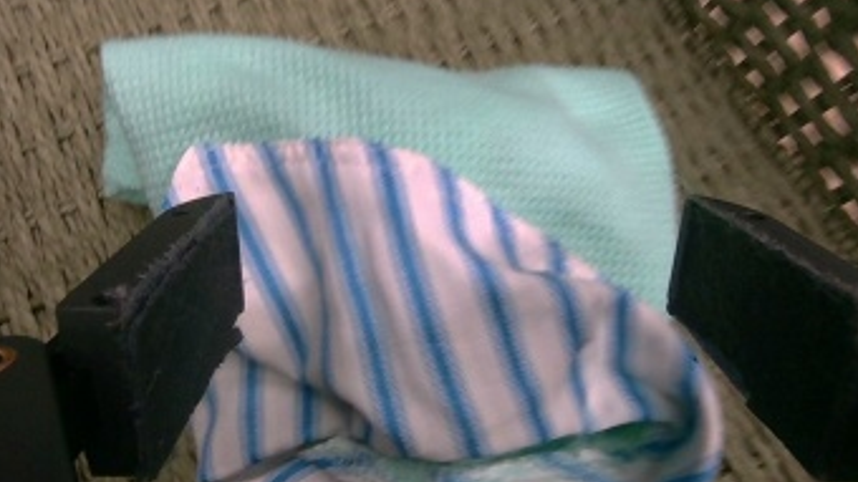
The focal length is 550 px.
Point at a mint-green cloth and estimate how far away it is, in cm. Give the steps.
Position in the image: (543, 132)
Opposite edges: (106, 85), (673, 196)
Size in the image = sqrt((673 - 106)^2 + (196 - 85)^2) = 578 px
Physical size ≈ 16.9 cm
Distance = focal length * physical size / size in the image = 550 * 16.9 / 578 = 16.1 cm
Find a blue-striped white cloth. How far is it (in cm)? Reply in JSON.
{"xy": [447, 364], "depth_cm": 12.8}
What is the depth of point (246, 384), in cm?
12.3
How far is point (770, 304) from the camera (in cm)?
7.5
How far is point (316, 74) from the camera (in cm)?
15.4
